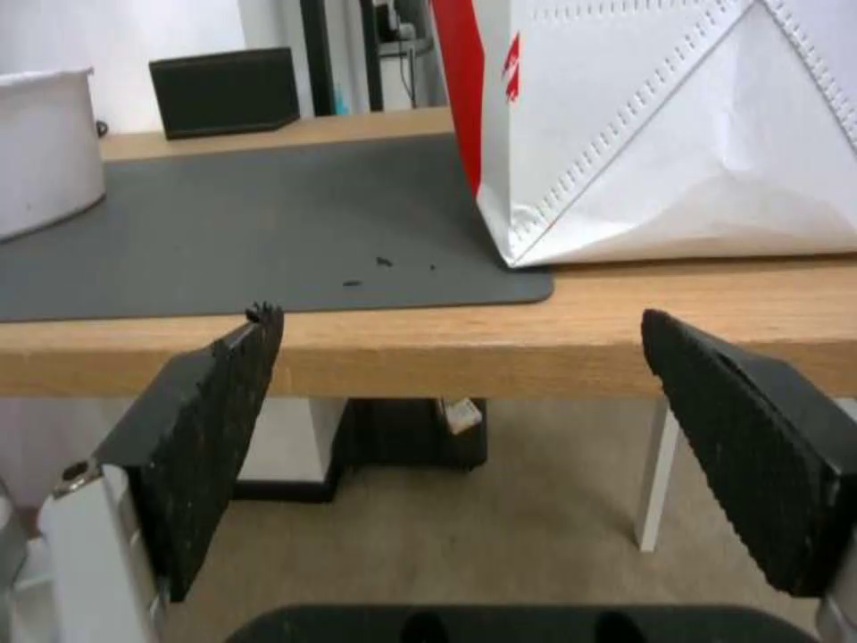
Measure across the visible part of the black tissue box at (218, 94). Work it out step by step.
True span ≈ 23.2 cm
Edges: (158, 101), (296, 86)
Apparent span = √((296 - 158)² + (101 - 86)²) = 139 px
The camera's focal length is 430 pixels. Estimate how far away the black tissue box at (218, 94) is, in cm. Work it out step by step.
Distance = focal length · true span / apparent span = 430 · 23.2 / 139 = 71.8 cm
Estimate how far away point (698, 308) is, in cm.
21.0
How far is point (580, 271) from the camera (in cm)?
24.5
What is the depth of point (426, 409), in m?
1.36
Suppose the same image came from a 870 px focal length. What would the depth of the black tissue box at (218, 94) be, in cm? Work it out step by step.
Distance = focal length · true span / apparent span = 870 · 23.2 / 139 = 145.2 cm
